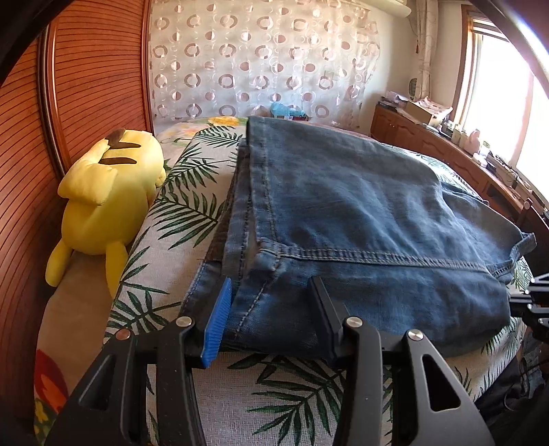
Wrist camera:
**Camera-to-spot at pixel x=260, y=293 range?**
110 millimetres, roughly.

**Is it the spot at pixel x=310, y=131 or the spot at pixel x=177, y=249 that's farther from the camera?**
The spot at pixel x=310, y=131 is farther.

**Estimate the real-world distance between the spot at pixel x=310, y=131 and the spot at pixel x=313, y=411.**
About 223 millimetres.

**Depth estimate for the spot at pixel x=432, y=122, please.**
About 1214 millimetres from the camera.

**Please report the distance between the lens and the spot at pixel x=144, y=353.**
I'd estimate 60 millimetres.

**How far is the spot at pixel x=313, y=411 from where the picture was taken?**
84 millimetres, roughly.

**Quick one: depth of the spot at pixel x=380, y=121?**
Roughly 1778 millimetres.

